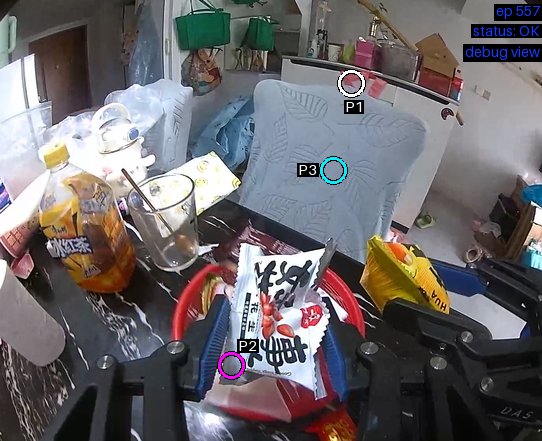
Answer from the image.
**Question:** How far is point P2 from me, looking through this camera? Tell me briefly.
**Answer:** Roughly 10.1 cm.

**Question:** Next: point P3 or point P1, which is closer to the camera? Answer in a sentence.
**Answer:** Point P3 is nearer.

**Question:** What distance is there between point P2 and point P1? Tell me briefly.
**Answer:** Around 154.1 cm, point to point.

